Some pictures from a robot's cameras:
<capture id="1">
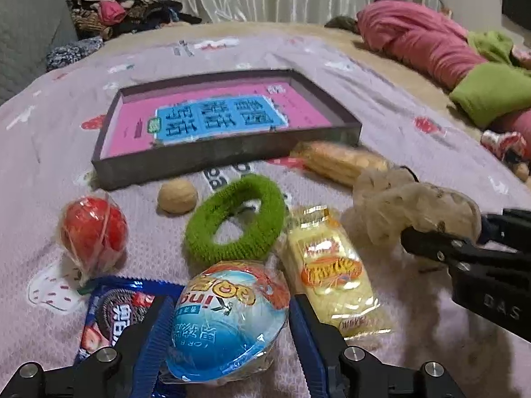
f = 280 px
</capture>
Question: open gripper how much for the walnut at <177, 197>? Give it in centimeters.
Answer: ~3.6 centimetres

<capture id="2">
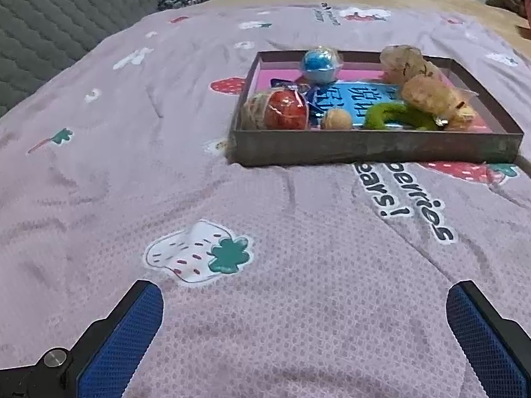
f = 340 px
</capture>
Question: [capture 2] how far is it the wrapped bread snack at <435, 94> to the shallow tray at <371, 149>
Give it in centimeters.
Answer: ~9.8 centimetres

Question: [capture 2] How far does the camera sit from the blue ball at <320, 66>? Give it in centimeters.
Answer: ~41.9 centimetres

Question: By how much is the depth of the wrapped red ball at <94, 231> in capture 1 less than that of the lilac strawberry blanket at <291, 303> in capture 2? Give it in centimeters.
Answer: 3.7 centimetres

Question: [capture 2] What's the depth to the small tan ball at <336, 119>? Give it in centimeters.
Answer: ~33.0 centimetres

